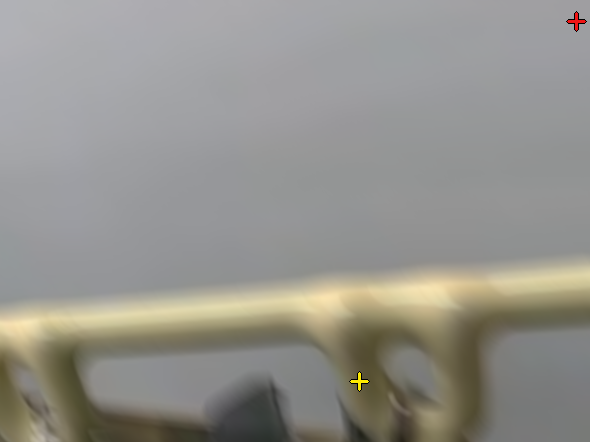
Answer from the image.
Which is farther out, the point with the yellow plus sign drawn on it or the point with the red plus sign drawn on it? point with the red plus sign drawn on it
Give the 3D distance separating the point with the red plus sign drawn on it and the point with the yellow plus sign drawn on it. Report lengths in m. 0.747
